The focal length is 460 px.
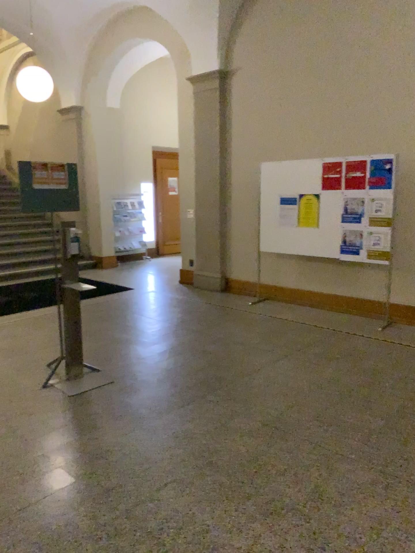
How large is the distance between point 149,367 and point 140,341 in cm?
71

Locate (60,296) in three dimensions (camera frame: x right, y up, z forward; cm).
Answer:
(-124, -22, 391)

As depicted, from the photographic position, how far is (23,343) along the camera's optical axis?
4758 millimetres

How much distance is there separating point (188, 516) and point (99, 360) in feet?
7.37

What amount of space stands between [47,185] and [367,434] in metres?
3.05

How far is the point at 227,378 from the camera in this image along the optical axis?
12.7 ft

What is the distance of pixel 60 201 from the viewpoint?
384cm

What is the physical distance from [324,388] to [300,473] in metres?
1.17

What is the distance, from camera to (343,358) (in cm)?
427

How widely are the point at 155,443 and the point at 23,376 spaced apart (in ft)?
5.45

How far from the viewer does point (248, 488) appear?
244 centimetres

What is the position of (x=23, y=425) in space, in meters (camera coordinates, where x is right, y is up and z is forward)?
(-1.24, -1.05, 3.12)

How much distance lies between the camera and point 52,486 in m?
2.48

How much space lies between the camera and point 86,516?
2.25 metres

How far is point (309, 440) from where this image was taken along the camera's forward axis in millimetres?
2900

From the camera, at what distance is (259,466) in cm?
263

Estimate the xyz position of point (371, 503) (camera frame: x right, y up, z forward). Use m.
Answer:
(0.83, -1.17, 2.32)
